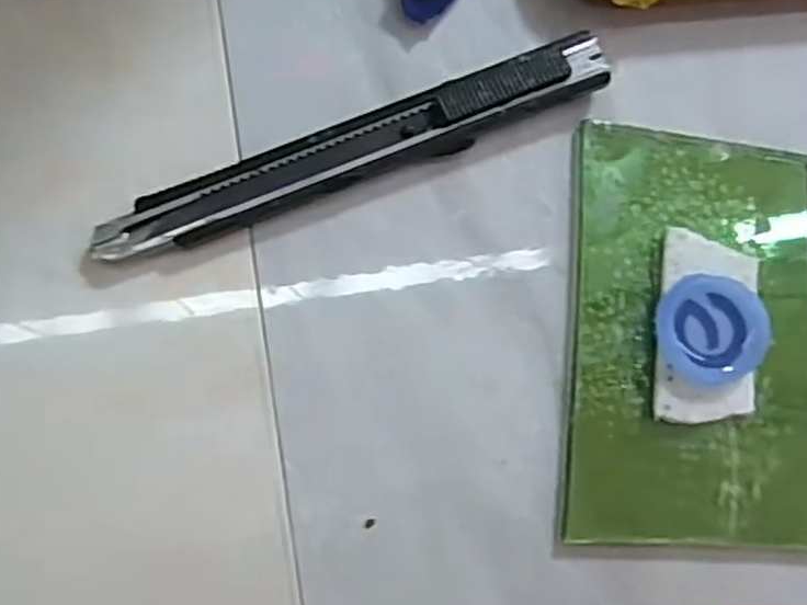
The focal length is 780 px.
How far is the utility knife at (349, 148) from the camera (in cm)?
19.4
